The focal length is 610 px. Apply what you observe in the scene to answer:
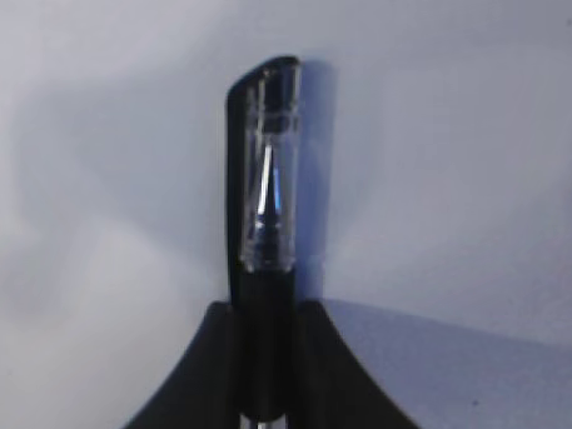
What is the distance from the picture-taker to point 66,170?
0.385 feet

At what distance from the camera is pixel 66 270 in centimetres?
12.5

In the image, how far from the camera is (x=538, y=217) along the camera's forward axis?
108mm

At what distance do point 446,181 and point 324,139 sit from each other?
22 millimetres

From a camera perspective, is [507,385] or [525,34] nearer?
[525,34]

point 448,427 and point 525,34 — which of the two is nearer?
point 525,34

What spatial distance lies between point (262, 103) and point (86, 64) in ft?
0.11

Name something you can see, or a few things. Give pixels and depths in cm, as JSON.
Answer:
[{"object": "pen", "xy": [272, 178], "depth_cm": 10.7}]

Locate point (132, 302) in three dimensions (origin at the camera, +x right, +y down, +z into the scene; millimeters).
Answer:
(-31, 18, 125)

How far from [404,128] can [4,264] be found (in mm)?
85

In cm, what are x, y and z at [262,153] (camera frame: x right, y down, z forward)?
(-0.4, -1.1, 10.6)

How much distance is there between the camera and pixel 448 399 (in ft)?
0.40

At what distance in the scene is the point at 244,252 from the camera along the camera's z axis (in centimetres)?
11.1

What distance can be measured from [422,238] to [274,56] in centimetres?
4.2

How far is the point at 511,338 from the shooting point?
0.12m

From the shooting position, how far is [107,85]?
111mm

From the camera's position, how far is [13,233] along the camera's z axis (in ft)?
0.41
